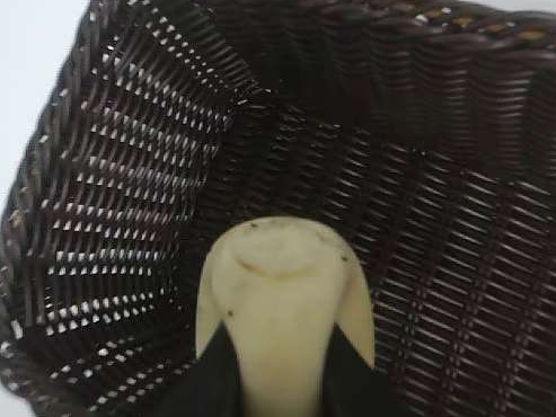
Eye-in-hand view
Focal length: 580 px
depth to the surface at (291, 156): 11 in.
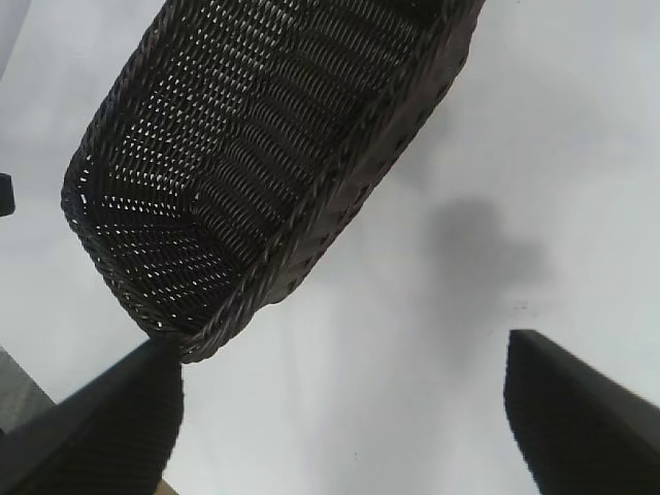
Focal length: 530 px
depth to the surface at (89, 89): 20 in.
